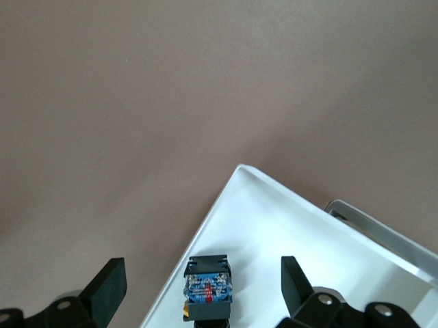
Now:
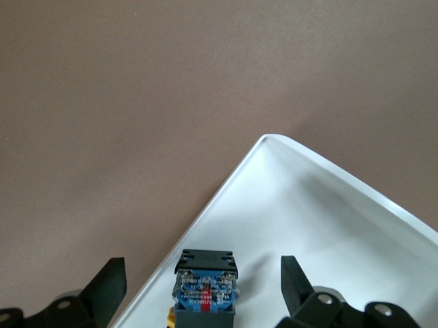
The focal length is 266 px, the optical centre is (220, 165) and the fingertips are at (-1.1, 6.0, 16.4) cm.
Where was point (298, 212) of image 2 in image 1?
[277, 218]
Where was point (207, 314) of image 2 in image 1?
[210, 304]
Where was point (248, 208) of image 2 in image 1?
[235, 220]
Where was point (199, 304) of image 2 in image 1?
[204, 298]
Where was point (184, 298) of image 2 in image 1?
[192, 295]
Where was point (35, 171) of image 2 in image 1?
[66, 200]
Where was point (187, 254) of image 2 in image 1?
[192, 261]
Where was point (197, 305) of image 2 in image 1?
[202, 299]
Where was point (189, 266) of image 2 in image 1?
[193, 272]
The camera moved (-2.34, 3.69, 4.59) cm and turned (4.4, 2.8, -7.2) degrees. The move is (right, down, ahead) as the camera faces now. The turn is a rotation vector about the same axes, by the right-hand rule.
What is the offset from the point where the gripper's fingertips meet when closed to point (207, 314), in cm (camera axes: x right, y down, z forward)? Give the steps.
Same point in image 1: (210, 304)
Lens distortion: small
With the camera's turn undone = (210, 304) rotated by (-4.4, -2.8, 7.2) degrees = (177, 328)
Parallax in x = 177 - 207 = -30 px
Pixels from centre = 177 - 220 = -43 px
Depth = (focal length * move right - pixels from centre * move ahead) / parallax = (266 * (-2.34) - (-43) * 4.59) / (-30) = (-622.44 - (-197.37)) / (-30) = -425.07 / (-30) = 14.2 cm
Right of the camera = (x - centre x) * depth / focal length = (207 - 220) * 14.2 / 266 = -0.7 cm
Down from the camera = (y - centre y) * depth / focal length = (314 - 165) * 14.2 / 266 = 8.0 cm
From the fingertips = (right, down, depth) - fingertips = (-0.7, 8.0, 14.2) - (-1.1, 6.0, 16.4) = (0.4, 2.0, -2.2) cm
Between the fingers? no
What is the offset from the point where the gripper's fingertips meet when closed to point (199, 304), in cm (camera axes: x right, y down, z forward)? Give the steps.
Same point in image 1: (204, 298)
Lens distortion: small
With the camera's turn undone = (204, 298) rotated by (-4.4, -2.8, 7.2) degrees = (171, 321)
Parallax in x = 171 - 199 = -28 px
Pixels from centre = 171 - 220 = -49 px
Depth = (focal length * move right - pixels from centre * move ahead) / parallax = (266 * (-2.34) - (-49) * 4.59) / (-28) = (-622.44 - (-224.91)) / (-28) = -397.53 / (-28) = 14.2 cm
Right of the camera = (x - centre x) * depth / focal length = (199 - 220) * 14.2 / 266 = -1.1 cm
Down from the camera = (y - centre y) * depth / focal length = (304 - 165) * 14.2 / 266 = 7.4 cm
From the fingertips = (right, down, depth) - fingertips = (-1.1, 7.4, 14.2) - (-1.1, 6.0, 16.4) = (0.0, 1.4, -2.2) cm
Between the fingers? maybe
